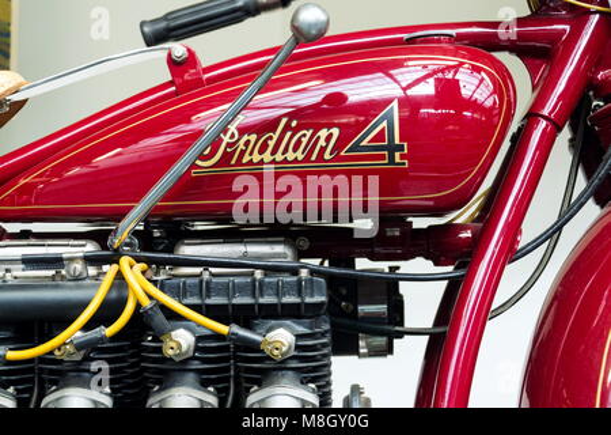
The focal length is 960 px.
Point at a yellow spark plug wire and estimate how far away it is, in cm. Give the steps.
Position in the image: (73, 325)
Edges: (8, 360), (118, 269)
Span in the image = √((118 - 8)² + (360 - 269)²) = 143 px
Real span ≈ 13.2 cm
Distance from the camera = focal length · real span / span in the image = 960 · 13.2 / 143 = 88.6 cm
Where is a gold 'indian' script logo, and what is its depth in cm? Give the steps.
Position in the image: (304, 147)
Edges: (201, 155), (405, 144)
Span in the image = √((405 - 201)² + (155 - 144)²) = 204 px
Real span ≈ 19.7 cm
Distance from the camera = focal length · real span / span in the image = 960 · 19.7 / 204 = 92.7 cm
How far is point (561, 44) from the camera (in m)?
0.975
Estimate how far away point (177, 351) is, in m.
0.888
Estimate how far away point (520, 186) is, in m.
0.923
